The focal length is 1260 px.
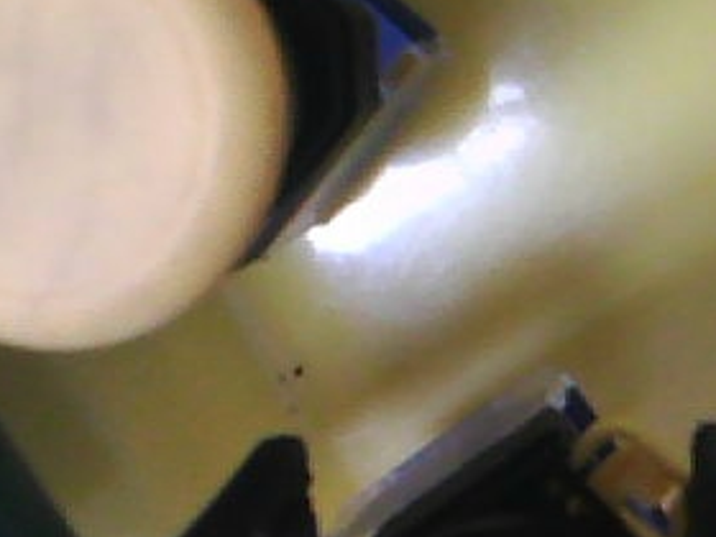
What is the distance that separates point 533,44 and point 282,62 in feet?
0.241

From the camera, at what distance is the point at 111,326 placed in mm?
106

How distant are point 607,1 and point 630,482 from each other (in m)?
0.066

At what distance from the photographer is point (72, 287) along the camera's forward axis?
0.344 feet

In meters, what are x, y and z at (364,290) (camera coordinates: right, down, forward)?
(0.001, 0.003, 0.179)

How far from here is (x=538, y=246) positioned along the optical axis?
173 mm

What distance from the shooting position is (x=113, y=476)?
6.31 inches

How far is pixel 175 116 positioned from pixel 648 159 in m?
0.086

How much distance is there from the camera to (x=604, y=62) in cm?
16.7

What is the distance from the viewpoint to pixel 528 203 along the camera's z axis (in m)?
0.172

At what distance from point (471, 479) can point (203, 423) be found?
49 millimetres

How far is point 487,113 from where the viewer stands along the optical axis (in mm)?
172

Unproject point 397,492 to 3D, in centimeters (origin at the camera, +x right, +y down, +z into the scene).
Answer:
(0.5, 2.6, 14.7)

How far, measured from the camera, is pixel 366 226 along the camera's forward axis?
0.582 ft

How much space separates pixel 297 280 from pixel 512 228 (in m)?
0.031

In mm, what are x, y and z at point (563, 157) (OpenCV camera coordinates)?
(28, -15, 170)

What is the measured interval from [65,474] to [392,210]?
0.179 ft

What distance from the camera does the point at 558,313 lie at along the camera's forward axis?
17.4 centimetres
